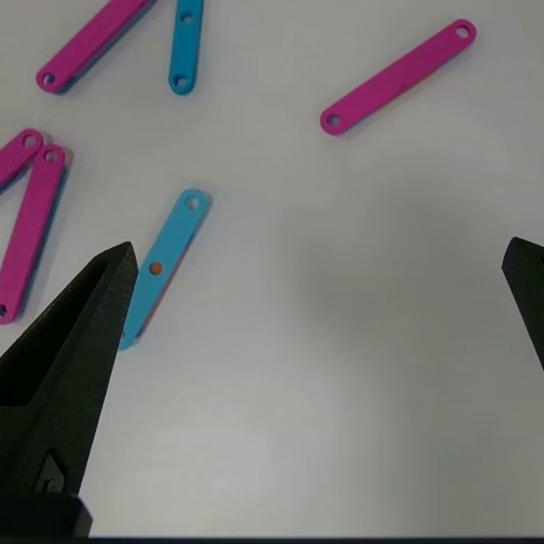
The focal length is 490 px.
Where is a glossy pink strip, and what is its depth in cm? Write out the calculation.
Pixel: (28, 233)
Endpoints: (0, 323), (56, 146)
Apparent span = √((56 − 0)² + (323 − 146)²) = 186 px
True span ≈ 12.8 cm
Depth = focal length × true span ÷ apparent span = 490 × 12.8 ÷ 186 = 33.7 cm
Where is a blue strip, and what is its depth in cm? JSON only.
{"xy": [183, 72], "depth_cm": 35.0}
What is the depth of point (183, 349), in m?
0.33
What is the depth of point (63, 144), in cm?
35.6
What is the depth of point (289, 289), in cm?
33.3
